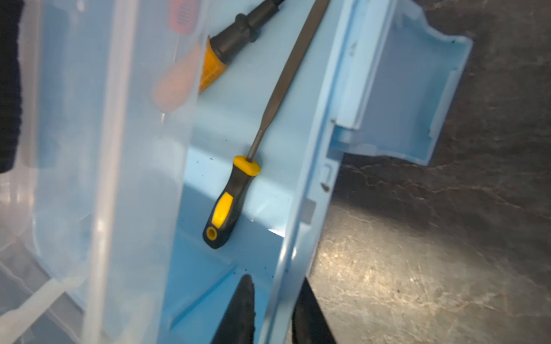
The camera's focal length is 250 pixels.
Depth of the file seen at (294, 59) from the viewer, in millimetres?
132 millimetres.
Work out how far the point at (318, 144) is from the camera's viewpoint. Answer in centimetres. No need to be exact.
6 centimetres.
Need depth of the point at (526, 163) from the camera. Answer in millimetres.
111 millimetres.
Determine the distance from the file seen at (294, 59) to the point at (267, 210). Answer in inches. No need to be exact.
3 inches.
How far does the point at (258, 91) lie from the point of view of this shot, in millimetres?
144 millimetres.
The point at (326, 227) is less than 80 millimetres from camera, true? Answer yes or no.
No.
